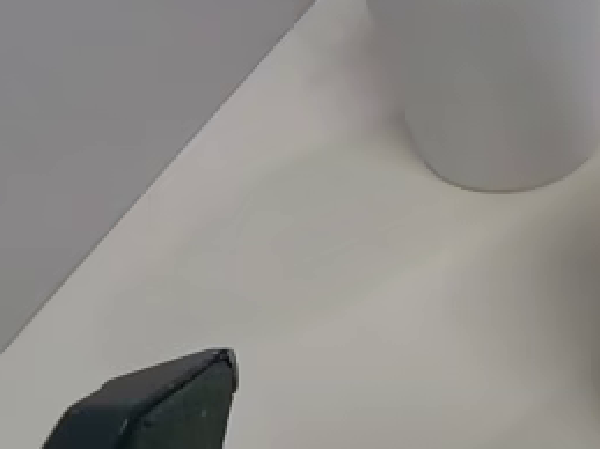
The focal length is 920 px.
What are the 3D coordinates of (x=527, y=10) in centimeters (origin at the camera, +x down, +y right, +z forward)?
(-6.5, 6.9, 27.5)

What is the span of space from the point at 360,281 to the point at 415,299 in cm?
2.4

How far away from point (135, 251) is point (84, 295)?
2.6cm

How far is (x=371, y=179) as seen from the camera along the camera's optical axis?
35.5 cm

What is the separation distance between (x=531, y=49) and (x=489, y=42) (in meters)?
0.014

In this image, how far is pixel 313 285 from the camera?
328 millimetres

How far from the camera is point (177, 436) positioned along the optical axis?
0.282ft

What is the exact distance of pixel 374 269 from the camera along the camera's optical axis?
0.322 m

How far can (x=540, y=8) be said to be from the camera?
10.91 inches

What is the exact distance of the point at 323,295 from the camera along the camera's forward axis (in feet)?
1.061

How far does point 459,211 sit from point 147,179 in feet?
0.469

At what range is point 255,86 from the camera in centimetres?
42.3

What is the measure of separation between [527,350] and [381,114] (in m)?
0.139

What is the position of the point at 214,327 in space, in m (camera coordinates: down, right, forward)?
(0.037, -0.030, 0.332)

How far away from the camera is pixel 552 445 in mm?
250

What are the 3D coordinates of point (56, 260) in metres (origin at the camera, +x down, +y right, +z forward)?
(0.015, -0.096, 0.387)

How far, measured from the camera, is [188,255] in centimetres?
36.3
